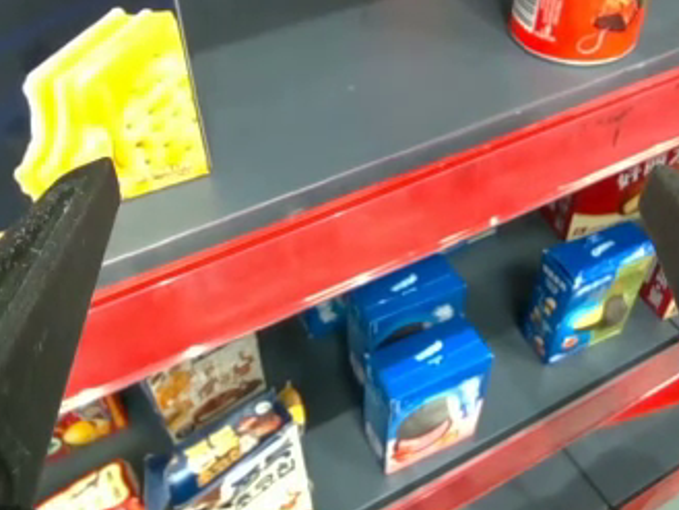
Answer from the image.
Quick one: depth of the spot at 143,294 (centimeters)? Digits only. 25.5
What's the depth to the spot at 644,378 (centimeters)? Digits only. 70.4
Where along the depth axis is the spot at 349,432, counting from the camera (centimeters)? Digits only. 62.2
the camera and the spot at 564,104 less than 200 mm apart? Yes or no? no
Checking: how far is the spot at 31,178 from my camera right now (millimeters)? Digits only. 245
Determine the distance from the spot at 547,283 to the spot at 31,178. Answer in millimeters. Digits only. 494
